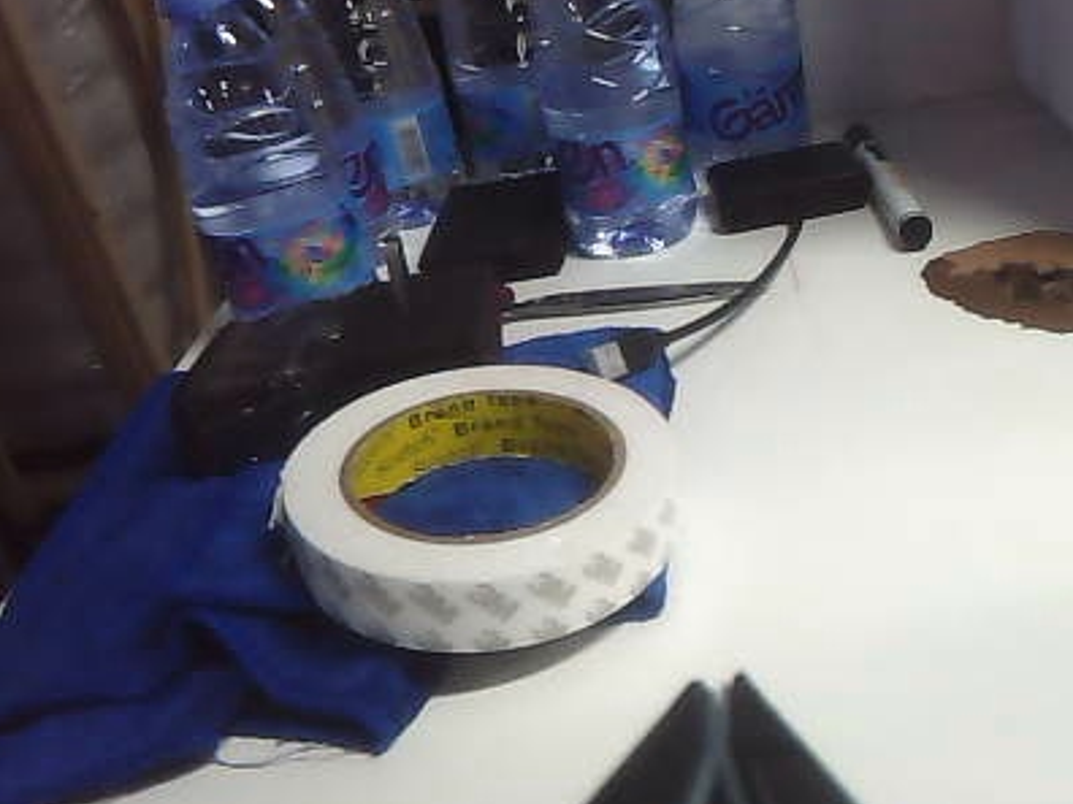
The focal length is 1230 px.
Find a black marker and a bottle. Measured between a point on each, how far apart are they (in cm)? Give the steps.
Black marker: at (903, 220), depth ~ 54.8 cm
Bottle: at (261, 161), depth ~ 51.5 cm
Gap in the image plane ~ 27.4 cm
Depth gap = 54.8 - 51.5 = 3.3 cm
Total distance = sqrt(gap in the image plane**2 + depth gap**2) = sqrt(27.4**2 + 3.3**2) = 27.6 cm
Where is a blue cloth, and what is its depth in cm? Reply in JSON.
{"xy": [158, 634], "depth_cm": 36.7}
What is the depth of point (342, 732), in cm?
34.2
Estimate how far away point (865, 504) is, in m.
0.397
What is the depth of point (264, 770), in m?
0.339
